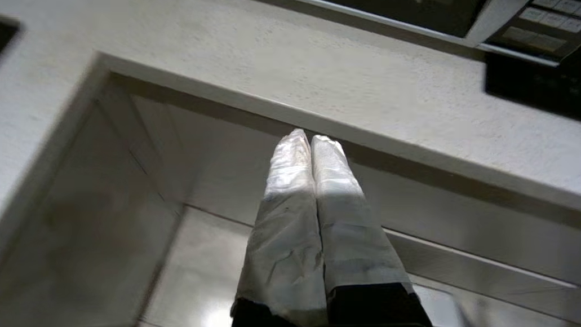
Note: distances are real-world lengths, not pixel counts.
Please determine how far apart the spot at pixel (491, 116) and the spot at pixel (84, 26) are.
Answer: My estimate is 0.509m.
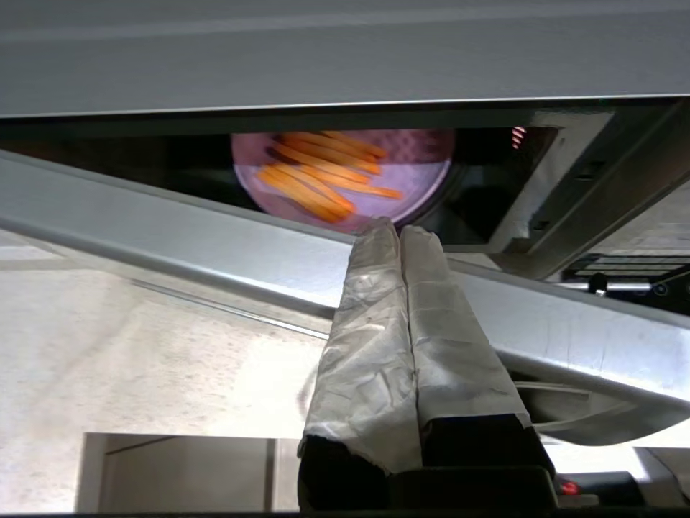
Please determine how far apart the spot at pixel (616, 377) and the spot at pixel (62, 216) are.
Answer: My estimate is 0.204m.
